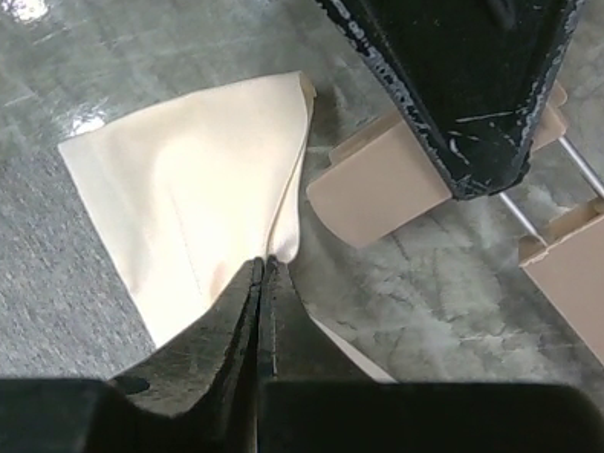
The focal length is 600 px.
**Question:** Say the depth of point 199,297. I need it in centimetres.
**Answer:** 17.6 cm

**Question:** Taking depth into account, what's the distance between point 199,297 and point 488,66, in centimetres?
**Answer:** 10.6 cm

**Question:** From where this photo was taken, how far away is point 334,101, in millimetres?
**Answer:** 175 mm

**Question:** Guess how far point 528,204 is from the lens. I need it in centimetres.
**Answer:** 17.5 cm

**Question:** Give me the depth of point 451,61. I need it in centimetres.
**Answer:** 10.6 cm

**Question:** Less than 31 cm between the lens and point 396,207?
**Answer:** yes

